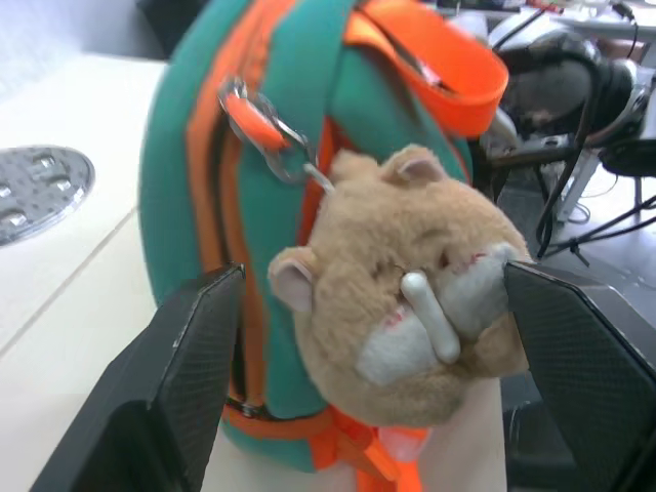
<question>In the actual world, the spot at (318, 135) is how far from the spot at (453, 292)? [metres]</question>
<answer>0.067</answer>
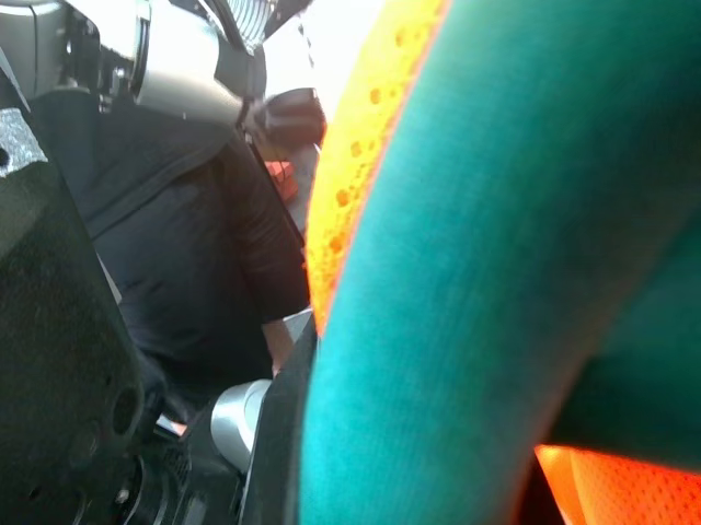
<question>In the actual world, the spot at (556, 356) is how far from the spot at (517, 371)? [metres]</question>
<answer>0.006</answer>
